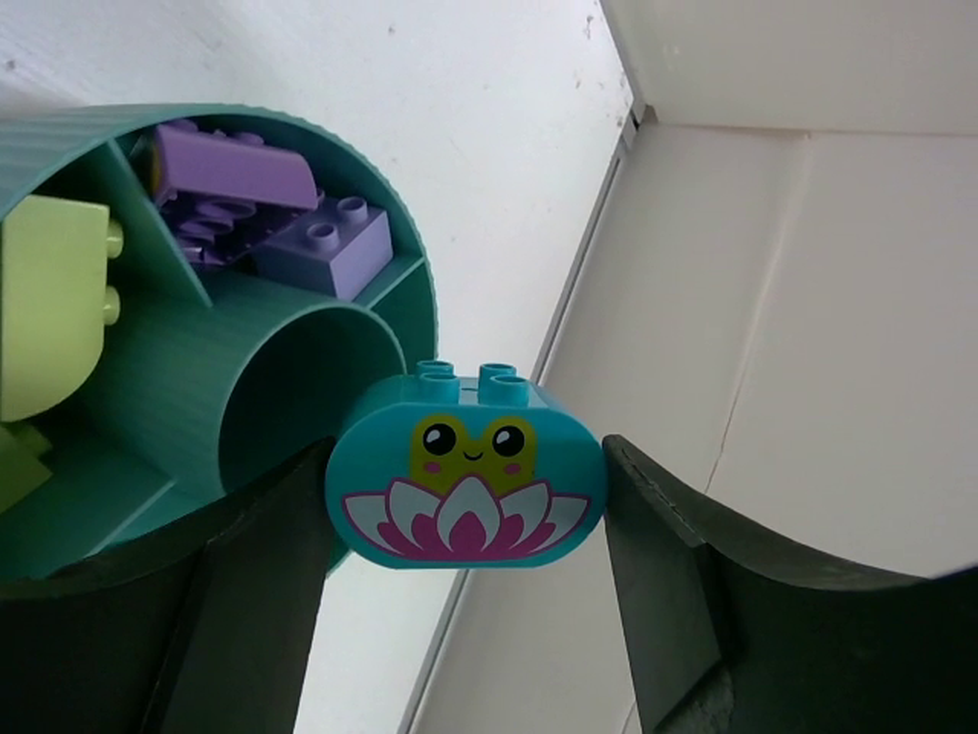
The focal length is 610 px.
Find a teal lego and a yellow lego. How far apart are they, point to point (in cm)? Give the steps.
Teal lego: at (456, 473), depth ≈ 12.3 cm
Yellow lego: at (58, 243), depth ≈ 12.7 cm
Difference in the image plane ≈ 9.7 cm
Depth difference = 12.7 − 12.3 = 0.4 cm
Distance = √(difference in the image plane² + depth difference²) = √(9.7² + 0.4²) = 9.7 cm
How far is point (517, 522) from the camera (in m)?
0.128
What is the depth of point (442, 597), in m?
0.477
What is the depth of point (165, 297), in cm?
15.3
